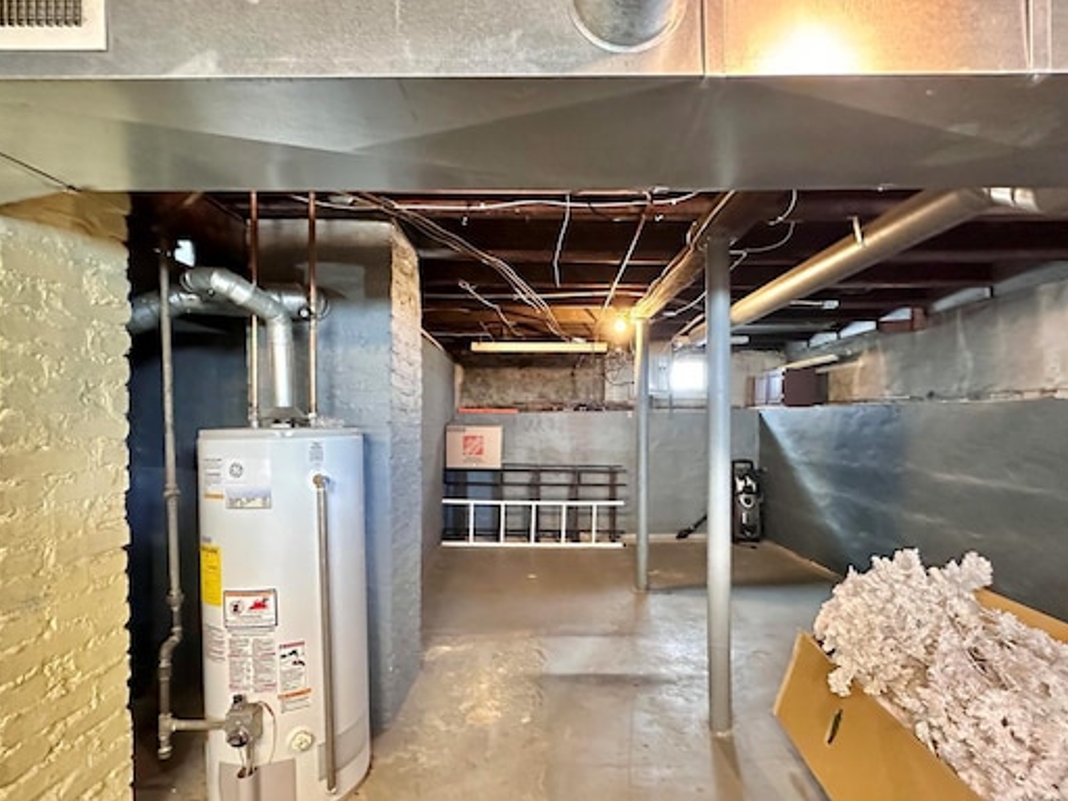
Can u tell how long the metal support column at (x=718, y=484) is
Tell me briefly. Around 6.5 ft long.
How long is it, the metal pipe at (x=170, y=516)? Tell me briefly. About 5.2 ft.
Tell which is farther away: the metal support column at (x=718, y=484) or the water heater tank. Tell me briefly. Looks like the metal support column.
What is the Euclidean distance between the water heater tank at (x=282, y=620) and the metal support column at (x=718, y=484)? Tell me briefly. Around 5.5 ft, point to point.
